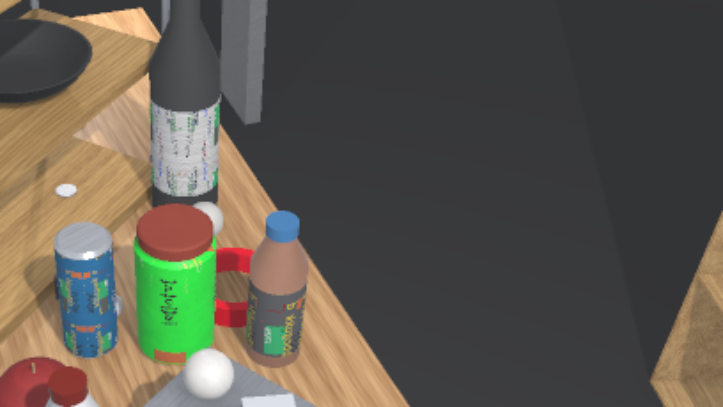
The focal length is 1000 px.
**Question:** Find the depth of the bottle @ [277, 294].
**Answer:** 90.8 centimetres

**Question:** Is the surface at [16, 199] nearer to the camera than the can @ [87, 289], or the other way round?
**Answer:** the can @ [87, 289]

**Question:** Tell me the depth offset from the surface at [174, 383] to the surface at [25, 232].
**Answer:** 27.2 centimetres

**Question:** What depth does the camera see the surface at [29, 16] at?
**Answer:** 110.8 centimetres

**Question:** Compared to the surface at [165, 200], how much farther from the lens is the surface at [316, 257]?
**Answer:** 119.3 centimetres

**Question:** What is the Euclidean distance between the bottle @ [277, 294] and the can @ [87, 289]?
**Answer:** 17.3 centimetres

